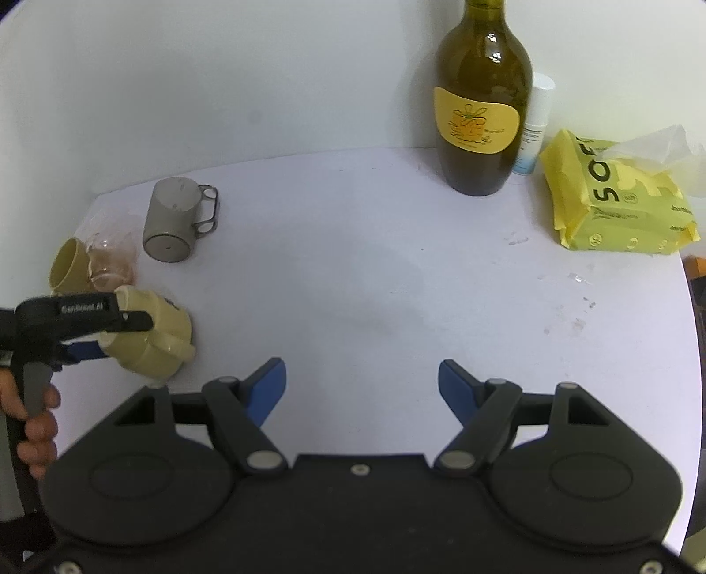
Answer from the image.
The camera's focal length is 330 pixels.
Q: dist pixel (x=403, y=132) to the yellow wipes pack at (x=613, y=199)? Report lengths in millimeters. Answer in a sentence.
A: That's roughly 236 mm.
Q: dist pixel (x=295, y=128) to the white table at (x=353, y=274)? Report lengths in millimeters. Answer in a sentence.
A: That's roughly 192 mm.
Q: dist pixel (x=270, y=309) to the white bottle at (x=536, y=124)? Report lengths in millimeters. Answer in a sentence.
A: That's roughly 324 mm.
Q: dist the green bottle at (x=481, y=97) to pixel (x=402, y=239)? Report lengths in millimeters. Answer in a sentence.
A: That's roughly 159 mm.
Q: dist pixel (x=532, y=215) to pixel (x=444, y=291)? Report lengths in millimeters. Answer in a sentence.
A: That's roughly 137 mm.
